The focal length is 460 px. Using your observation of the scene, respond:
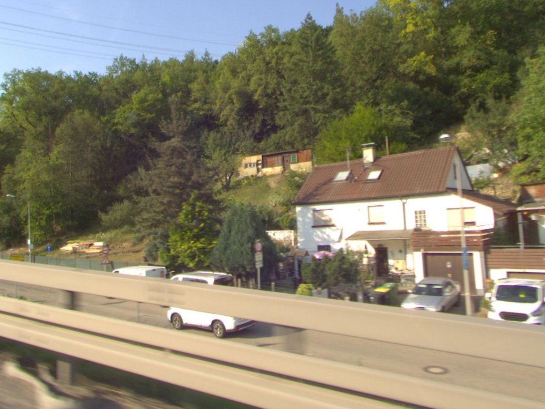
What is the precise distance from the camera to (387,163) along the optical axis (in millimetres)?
33583

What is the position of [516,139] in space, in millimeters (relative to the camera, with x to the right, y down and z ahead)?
(19468, -5042, 38557)

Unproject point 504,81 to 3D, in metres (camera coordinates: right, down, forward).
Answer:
(26.56, -13.60, 54.89)

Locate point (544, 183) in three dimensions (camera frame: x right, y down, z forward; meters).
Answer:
(17.58, -1.35, 31.48)

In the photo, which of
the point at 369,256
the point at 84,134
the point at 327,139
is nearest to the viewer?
the point at 369,256

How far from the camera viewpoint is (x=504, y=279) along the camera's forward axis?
24.5 meters

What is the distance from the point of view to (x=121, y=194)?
6453cm

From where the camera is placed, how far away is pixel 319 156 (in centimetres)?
4482

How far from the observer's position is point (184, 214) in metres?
29.4

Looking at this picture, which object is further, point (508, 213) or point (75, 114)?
point (75, 114)

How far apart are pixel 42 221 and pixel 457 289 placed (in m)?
47.8

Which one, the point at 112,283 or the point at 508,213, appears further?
the point at 112,283

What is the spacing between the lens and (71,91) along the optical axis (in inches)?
2770

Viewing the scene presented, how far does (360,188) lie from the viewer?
107ft

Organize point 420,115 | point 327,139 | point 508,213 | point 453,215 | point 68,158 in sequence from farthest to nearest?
point 68,158, point 420,115, point 327,139, point 453,215, point 508,213

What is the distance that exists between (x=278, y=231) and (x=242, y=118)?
37.3 meters

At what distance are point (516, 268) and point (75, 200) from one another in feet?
163

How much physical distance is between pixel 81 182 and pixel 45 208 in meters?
5.77

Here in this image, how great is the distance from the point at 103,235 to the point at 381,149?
106 feet

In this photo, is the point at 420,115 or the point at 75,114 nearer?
the point at 420,115

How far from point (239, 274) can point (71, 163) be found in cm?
3922

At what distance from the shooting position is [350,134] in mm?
42472

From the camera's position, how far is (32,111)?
6554 cm
